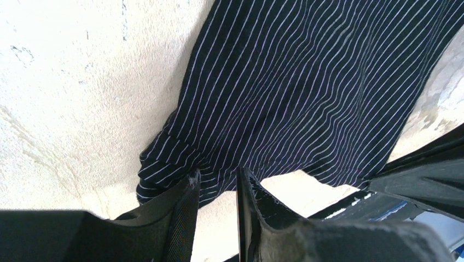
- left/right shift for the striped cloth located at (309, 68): Right by 5.5 cm.
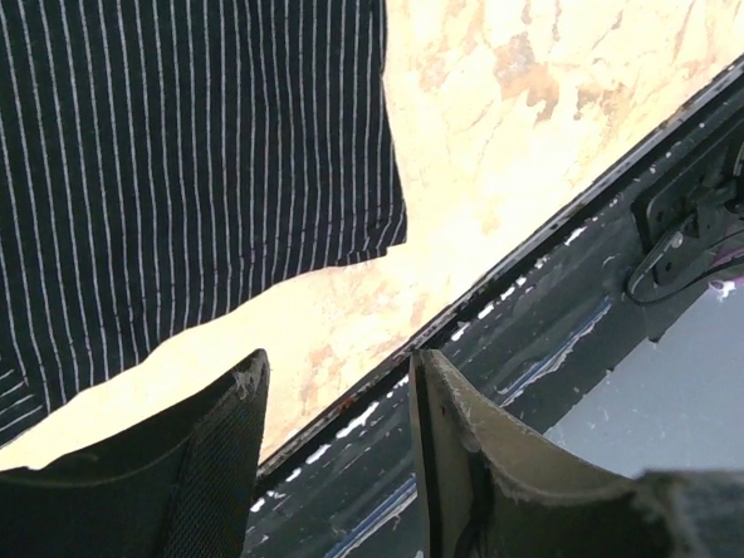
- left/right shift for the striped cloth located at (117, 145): Left by 7.5 cm.
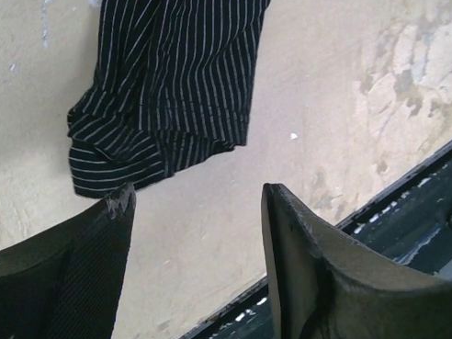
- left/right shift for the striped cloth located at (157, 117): Left by 3.1 cm.
